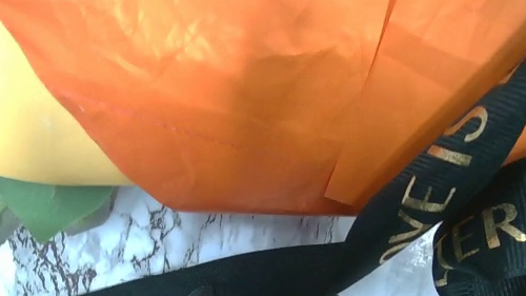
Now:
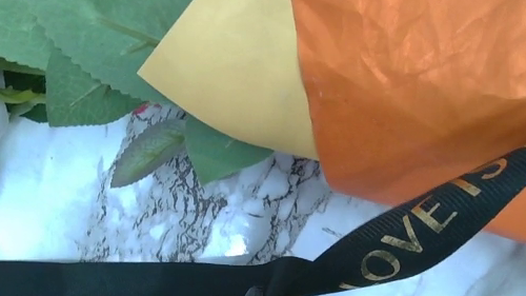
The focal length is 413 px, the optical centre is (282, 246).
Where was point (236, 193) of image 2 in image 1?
[101, 260]
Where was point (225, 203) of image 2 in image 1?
[94, 273]
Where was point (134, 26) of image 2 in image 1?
out of view
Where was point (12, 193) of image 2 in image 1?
out of view
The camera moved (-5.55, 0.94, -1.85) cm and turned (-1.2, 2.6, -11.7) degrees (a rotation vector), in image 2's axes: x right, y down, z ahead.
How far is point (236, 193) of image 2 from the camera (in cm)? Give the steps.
Same point in image 1: (101, 260)
Lens distortion: small
Corrected for the turn = (101, 260) rotated by (1.2, -2.6, 11.7) degrees = (80, 212)
Shift in x = 80 − 236 = -156 px
Pixels from centre = 80 − 282 = -202 px
Depth = (focal length × move right − pixels from centre × move ahead) ÷ shift = (413 × (-5.55) − (-202) × (-1.85)) ÷ (-156) = (-2292.15 − 373.7) ÷ (-156) = -2665.85 ÷ (-156) = 17.1 cm
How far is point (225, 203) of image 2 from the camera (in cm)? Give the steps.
Same point in image 1: (94, 273)
Lens distortion: small
Corrected for the turn = (94, 273) rotated by (1.2, -2.6, 11.7) degrees = (70, 223)
Shift in x = 70 − 225 = -155 px
Pixels from centre = 70 − 282 = -212 px
Depth = (focal length × move right − pixels from centre × move ahead) ÷ shift = (413 × (-5.55) − (-212) × (-1.85)) ÷ (-155) = (-2292.15 − 392.2) ÷ (-155) = -2684.35 ÷ (-155) = 17.3 cm
